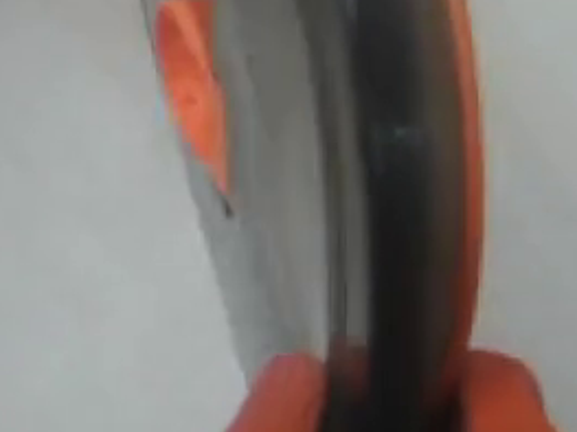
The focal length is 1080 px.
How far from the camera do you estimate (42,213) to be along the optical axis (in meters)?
0.326

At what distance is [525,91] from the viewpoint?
1.129ft

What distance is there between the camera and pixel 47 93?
12.50 inches

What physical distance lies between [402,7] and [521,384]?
0.130 feet

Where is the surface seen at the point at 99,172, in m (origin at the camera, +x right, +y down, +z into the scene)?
(-0.055, -0.013, 0.326)

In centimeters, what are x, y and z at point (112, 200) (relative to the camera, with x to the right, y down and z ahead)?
(-5.2, -0.5, 32.9)

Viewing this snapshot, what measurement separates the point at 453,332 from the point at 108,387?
245mm

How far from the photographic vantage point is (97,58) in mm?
318

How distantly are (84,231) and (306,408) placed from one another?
236mm

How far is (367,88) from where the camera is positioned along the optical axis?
4.09 inches

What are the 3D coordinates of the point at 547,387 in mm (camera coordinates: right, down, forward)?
(90, 60, 374)

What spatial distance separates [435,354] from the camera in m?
0.111

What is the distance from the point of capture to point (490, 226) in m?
0.354

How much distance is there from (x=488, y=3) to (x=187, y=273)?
126mm

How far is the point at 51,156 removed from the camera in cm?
32.2

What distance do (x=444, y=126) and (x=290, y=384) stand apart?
2.9 centimetres

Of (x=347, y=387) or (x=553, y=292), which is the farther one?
(x=553, y=292)

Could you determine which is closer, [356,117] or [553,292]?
[356,117]

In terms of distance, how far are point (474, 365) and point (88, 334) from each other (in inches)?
9.46

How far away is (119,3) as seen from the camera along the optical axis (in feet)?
1.034

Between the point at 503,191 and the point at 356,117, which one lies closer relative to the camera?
the point at 356,117
